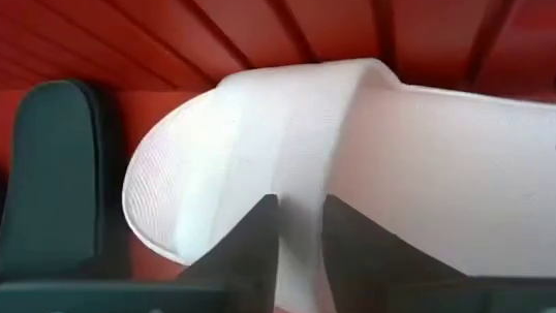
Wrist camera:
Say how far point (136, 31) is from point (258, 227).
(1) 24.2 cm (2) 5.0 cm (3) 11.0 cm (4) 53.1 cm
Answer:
3
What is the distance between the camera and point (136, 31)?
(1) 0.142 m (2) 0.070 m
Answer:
1
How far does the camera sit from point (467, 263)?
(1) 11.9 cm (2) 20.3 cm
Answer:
1
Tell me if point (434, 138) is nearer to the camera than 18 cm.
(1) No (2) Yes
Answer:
2
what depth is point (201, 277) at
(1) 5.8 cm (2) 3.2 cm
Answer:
1
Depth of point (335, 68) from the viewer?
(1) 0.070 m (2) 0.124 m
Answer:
2
